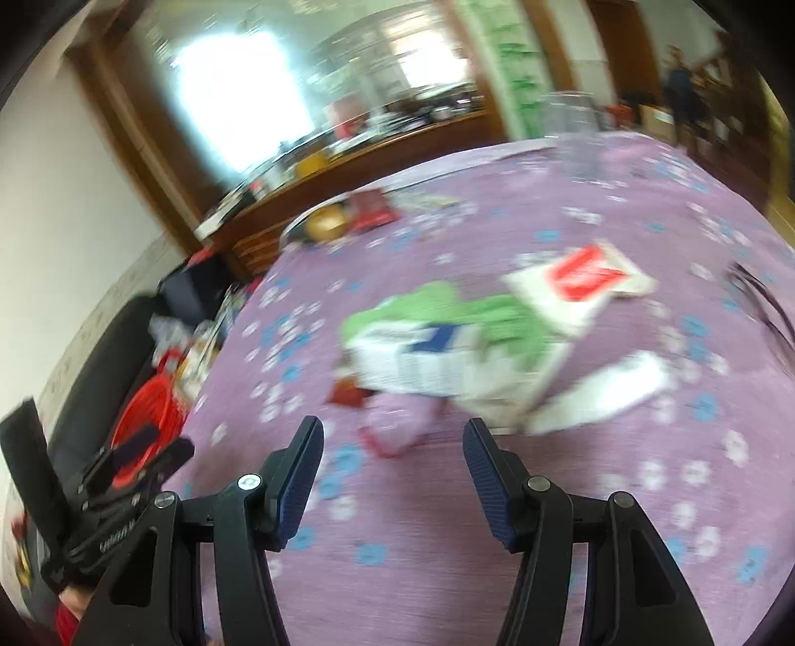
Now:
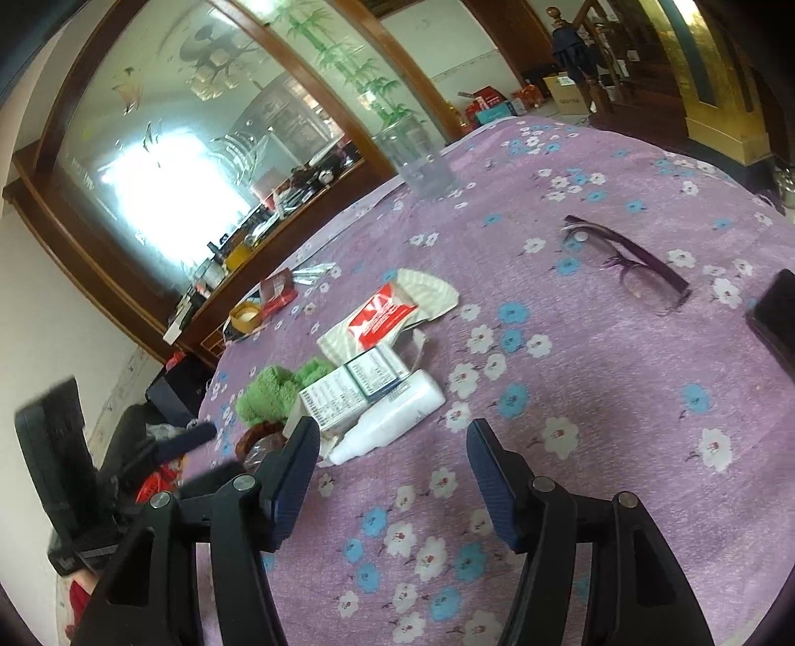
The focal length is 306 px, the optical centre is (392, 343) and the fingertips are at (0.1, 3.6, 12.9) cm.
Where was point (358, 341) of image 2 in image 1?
[559, 293]
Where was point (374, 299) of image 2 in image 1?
[581, 254]
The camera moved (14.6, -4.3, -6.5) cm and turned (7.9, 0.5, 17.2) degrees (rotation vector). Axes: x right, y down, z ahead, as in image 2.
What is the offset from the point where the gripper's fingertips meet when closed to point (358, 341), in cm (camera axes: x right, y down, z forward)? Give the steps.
Match in image 1: (559, 293)
Lens distortion: too large to triangulate
Depth by eye ~ 28.0 cm
Right of the camera = (x - centre x) * depth / focal length = (358 - 392) * 28.0 / 306 = -3.1 cm
Down from the camera = (y - centre y) * depth / focal length = (341 - 343) * 28.0 / 306 = -0.2 cm
Offset = (right, down, depth) - fingertips = (-3.1, -0.2, 28.0) - (0.1, 3.6, 12.9) = (-3.2, -3.8, 15.1) cm
Between the fingers? no
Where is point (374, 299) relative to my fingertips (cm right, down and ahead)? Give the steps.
Match in image 1: (581, 254)
Lens distortion: too large to triangulate
Depth by eye ~ 28.4 cm
Right of the camera = (x - centre x) * depth / focal length = (374 - 392) * 28.4 / 306 = -1.7 cm
Down from the camera = (y - centre y) * depth / focal length = (299 - 343) * 28.4 / 306 = -4.1 cm
Offset = (right, down, depth) - fingertips = (-1.7, -4.1, 28.4) - (0.1, 3.6, 12.9) = (-1.8, -7.7, 15.5) cm
Between the fingers? no
